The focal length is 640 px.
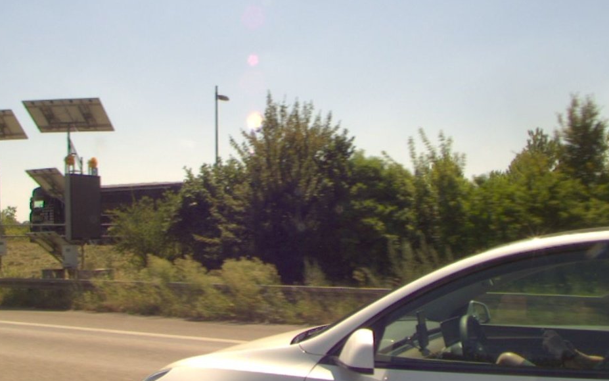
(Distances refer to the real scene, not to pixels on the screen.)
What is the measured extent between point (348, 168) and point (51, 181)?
998cm

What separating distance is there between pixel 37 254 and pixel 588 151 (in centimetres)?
2126

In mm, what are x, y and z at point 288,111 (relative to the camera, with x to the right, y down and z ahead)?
(-600, -2514, 21864)

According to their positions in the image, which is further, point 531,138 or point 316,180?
point 531,138

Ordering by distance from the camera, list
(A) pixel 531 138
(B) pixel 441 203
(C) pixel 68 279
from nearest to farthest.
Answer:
(B) pixel 441 203 → (C) pixel 68 279 → (A) pixel 531 138

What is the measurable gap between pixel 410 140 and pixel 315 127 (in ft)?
15.1

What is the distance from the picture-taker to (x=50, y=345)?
1025 centimetres

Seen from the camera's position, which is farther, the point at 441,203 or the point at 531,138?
the point at 531,138

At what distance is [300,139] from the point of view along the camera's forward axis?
20.1 metres

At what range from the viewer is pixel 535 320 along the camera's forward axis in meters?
2.39

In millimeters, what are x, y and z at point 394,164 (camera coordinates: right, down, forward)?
(2554, -692, 19116)

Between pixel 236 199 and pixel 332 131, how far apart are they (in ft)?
12.6

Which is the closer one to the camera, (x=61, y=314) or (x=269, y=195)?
(x=61, y=314)

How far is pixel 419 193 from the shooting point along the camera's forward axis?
61.6 feet

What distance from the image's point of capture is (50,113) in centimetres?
2112

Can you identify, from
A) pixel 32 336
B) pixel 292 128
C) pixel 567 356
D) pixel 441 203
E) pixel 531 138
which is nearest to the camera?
pixel 567 356

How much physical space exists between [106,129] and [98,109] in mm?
927

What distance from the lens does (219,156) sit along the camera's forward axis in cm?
2647

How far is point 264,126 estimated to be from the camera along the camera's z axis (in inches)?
848

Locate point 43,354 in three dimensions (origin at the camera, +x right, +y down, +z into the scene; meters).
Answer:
(-4.00, 2.39, 9.37)

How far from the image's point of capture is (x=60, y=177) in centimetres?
2109

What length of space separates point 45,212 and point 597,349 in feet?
114

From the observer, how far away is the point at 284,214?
19958mm
